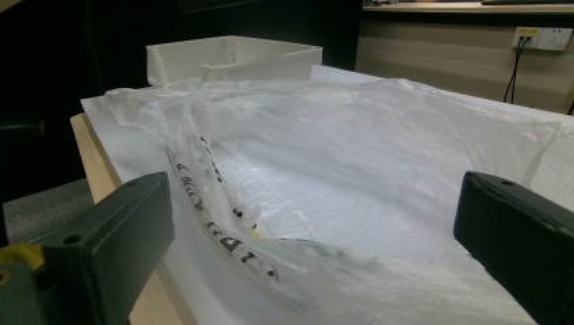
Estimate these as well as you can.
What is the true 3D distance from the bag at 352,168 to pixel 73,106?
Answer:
47.9 inches
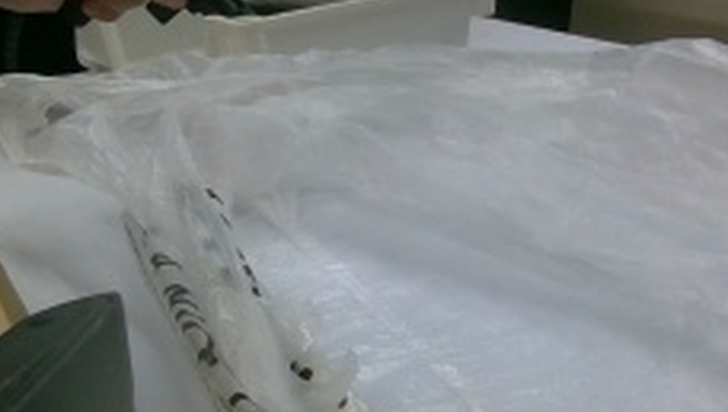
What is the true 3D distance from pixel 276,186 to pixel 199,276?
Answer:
5.4 inches
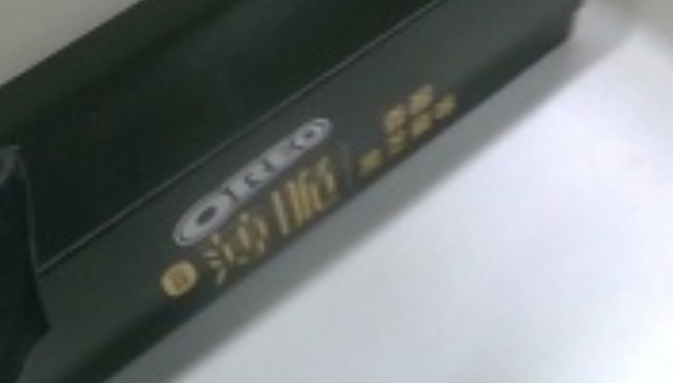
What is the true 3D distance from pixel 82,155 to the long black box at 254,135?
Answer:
1.4 inches
